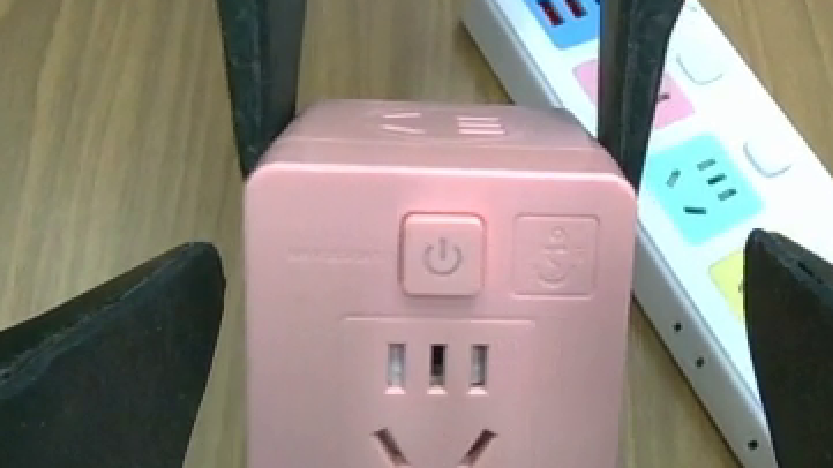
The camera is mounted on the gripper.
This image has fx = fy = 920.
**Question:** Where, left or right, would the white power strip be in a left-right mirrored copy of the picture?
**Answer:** Left.

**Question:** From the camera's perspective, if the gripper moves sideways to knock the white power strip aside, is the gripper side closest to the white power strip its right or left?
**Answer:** Right.

